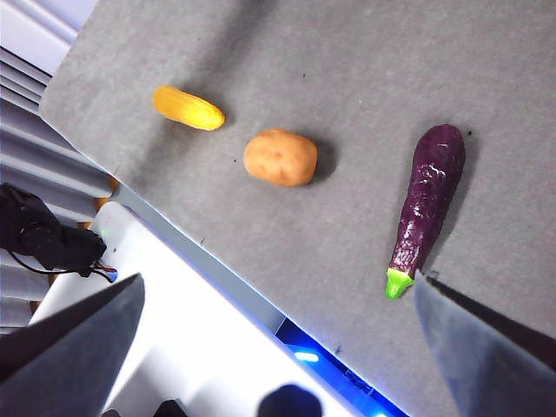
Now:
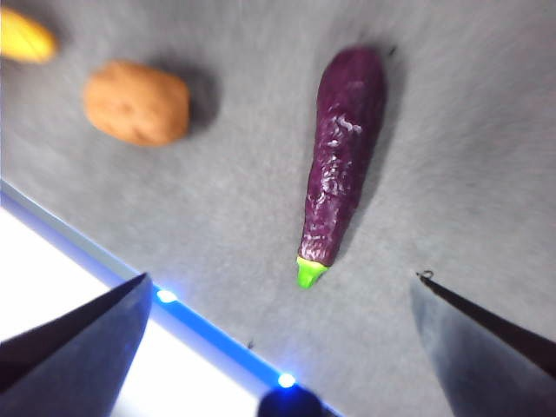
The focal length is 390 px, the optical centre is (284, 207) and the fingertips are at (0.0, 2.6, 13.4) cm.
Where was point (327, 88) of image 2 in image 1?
[421, 146]
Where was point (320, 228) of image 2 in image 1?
[409, 244]
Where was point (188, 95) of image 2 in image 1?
[316, 155]
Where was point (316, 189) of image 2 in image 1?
[408, 214]
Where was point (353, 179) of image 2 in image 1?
[437, 209]
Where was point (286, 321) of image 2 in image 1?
[371, 331]
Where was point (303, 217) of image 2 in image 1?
[394, 241]
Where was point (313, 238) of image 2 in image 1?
[402, 253]
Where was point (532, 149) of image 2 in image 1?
out of view
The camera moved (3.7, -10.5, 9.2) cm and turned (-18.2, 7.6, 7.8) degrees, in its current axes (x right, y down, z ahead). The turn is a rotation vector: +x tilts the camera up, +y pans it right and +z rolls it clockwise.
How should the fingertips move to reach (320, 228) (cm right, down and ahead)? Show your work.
Same point in image 1: (409, 244)
Lens distortion: small
With the camera's turn undone = (409, 244) rotated by (18.2, -7.6, -7.8) degrees = (352, 106)
Disparity in y = 106 − 228 = -122 px
Pixels from centre = 106 − 207 = -101 px
Depth = (focal length × move down − pixels from centre × move ahead) / disparity = (390 × (-10.5) − (-101) × 9.2) / (-122) = (-4095 − (-929.2)) / (-122) = -3165.8 / (-122) = 25.9 cm
Right of the camera = (x − centre x) × depth / focal length = (320 − 284) × 25.9 / 390 = 2.4 cm
Down from the camera = (y − centre y) × depth / focal length = (228 − 207) × 25.9 / 390 = 1.4 cm
From the fingertips = (right, down, depth) − fingertips = (2.4, 1.4, 25.9) − (0.0, 2.6, 13.4) = (2.4, -1.2, 12.5) cm
Between the fingers? no
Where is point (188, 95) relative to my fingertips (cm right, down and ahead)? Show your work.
Same point in image 1: (316, 155)
Lens distortion: small
With the camera's turn undone = (316, 155) rotated by (18.2, -7.6, -7.8) degrees = (247, 18)
Disparity in y = 18 − 95 = -77 px
Pixels from centre = 18 − 207 = -189 px
Depth = (focal length × move down − pixels from centre × move ahead) / disparity = (390 × (-10.5) − (-189) × 9.2) / (-77) = (-4095 − (-1738.8)) / (-77) = -2356.2 / (-77) = 30.6 cm
Right of the camera = (x − centre x) × depth / focal length = (188 − 284) × 30.6 / 390 = -7.5 cm
Down from the camera = (y − centre y) × depth / focal length = (95 − 207) × 30.6 / 390 = -8.8 cm
From the fingertips = (right, down, depth) − fingertips = (-7.5, -8.8, 30.6) − (0.0, 2.6, 13.4) = (-7.5, -11.4, 17.2) cm
Between the fingers? no
